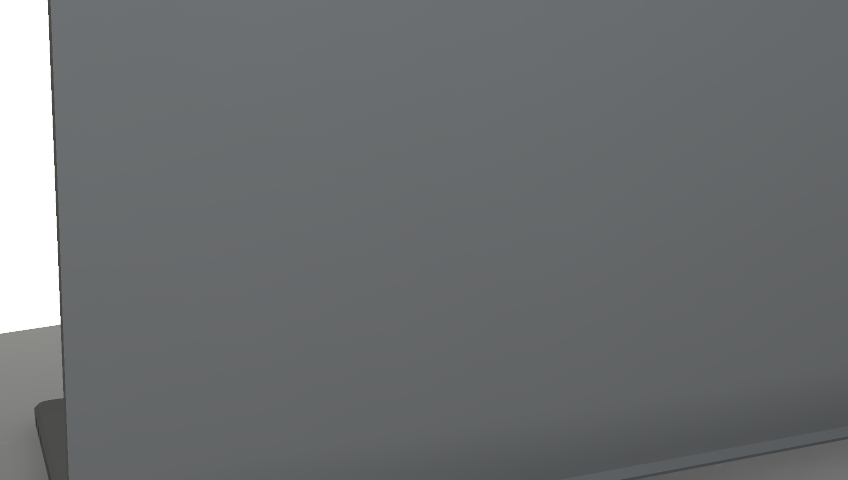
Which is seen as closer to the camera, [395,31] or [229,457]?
[395,31]

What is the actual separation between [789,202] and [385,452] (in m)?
0.167

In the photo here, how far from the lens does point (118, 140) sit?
283mm

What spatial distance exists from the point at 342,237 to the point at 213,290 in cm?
4.0

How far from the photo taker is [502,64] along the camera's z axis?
0.312 meters

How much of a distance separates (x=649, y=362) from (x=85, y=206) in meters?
0.219

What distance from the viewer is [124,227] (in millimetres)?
299

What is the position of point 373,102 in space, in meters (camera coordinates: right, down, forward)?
(-0.014, -0.038, 0.304)

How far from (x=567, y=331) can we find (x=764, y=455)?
0.476 ft

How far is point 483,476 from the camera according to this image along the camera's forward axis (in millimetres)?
419

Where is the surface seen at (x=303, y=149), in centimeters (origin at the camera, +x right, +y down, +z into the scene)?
(-3.3, -2.5, 30.4)

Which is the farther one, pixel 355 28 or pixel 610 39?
pixel 610 39

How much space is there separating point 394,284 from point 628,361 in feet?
0.362

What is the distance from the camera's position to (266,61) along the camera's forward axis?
0.285m

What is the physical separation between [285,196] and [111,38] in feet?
0.223

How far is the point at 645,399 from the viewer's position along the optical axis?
1.400 feet

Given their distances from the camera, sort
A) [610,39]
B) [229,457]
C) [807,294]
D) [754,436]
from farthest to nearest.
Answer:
[754,436]
[807,294]
[229,457]
[610,39]

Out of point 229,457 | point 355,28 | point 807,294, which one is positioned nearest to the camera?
point 355,28

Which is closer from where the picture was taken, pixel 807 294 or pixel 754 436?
pixel 807 294

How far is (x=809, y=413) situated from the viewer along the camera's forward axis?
1.555ft

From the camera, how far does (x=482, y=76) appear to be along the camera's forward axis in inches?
12.27

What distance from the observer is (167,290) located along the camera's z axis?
1.036 feet

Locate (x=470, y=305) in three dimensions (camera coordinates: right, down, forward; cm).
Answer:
(1.5, 2.1, 36.3)
